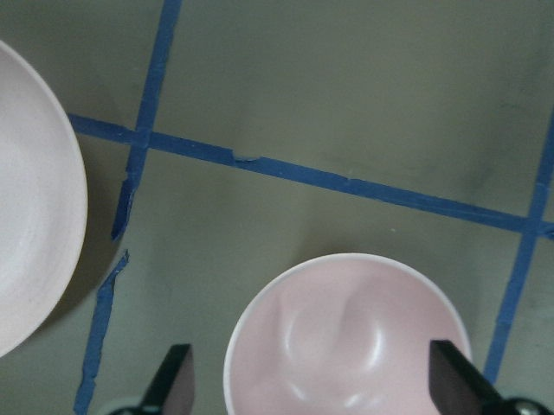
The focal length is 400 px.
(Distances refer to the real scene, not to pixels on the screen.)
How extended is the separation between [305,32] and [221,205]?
11.4cm

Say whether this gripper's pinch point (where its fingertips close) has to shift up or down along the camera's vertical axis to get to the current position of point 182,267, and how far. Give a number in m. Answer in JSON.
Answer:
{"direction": "up", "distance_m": 0.022}

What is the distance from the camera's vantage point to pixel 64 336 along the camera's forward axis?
0.24 metres

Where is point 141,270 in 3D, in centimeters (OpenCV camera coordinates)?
(-8.2, 3.7, 24.2)

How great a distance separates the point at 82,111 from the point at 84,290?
10.7cm

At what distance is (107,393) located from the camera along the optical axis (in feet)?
0.81

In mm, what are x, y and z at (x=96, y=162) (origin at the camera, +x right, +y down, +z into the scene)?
(-107, -28, 237)

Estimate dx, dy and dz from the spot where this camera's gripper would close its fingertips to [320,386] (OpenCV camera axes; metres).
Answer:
(0.014, 0.053, 0.089)

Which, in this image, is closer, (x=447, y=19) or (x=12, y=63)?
(x=12, y=63)

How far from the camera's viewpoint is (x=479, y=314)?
0.823ft

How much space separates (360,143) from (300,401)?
6.36 inches

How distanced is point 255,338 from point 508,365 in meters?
0.16

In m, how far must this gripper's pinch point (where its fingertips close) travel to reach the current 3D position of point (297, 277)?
0.07

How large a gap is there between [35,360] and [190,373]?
156mm

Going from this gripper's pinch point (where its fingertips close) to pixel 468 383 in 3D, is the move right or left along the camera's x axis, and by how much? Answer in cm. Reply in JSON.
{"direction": "right", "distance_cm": 4.3}

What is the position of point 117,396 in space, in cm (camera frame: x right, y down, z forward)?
(-9.9, 11.6, 24.7)

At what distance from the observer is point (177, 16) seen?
23.4 cm

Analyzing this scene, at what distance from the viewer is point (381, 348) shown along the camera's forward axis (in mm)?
246

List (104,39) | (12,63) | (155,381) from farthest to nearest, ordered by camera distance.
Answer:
(104,39) > (12,63) > (155,381)

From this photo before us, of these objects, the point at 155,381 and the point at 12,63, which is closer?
the point at 155,381

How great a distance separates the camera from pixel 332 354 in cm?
24.9

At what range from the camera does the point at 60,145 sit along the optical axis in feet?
0.72

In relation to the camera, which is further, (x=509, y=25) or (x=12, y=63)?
(x=509, y=25)

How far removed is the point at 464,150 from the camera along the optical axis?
0.24 meters

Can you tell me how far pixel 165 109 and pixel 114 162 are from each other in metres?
0.04

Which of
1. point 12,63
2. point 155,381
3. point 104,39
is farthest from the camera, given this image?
point 104,39

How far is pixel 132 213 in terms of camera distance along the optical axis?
0.787 ft
